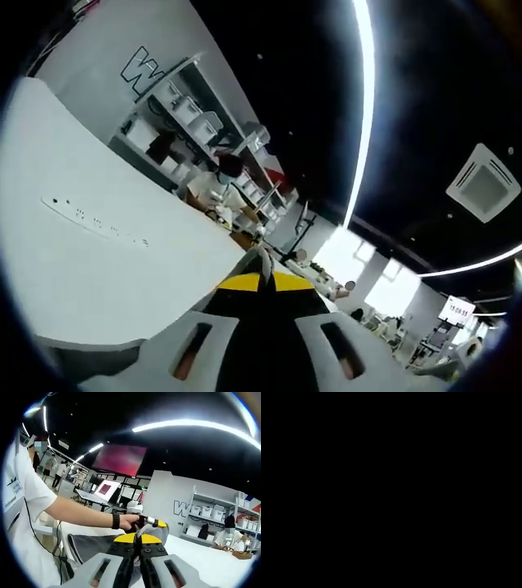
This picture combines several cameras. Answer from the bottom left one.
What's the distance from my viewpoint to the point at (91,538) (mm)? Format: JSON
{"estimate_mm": 259}
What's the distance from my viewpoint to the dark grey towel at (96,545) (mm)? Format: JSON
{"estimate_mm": 233}
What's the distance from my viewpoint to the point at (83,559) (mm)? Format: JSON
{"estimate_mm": 143}
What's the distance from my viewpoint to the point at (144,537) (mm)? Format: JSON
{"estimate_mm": 95}
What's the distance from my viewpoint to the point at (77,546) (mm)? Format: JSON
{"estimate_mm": 178}
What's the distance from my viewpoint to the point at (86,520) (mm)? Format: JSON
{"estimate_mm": 238}
